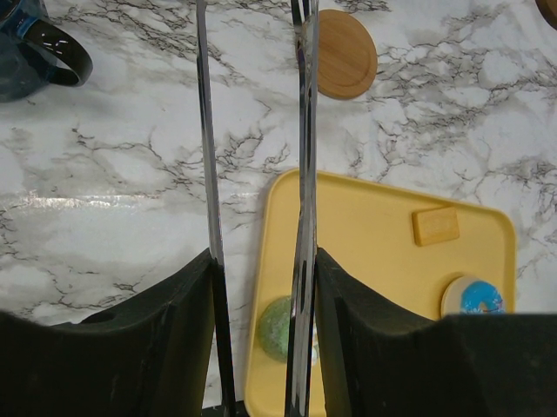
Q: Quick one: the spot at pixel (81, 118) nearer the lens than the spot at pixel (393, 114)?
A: Yes.
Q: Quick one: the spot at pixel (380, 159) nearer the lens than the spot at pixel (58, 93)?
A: No.
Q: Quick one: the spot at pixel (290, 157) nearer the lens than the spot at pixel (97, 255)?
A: No.
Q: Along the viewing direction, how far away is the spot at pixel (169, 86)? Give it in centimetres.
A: Roughly 28.0 centimetres from the viewpoint.
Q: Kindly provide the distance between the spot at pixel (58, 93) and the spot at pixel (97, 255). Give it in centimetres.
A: I'd say 12.4 centimetres.
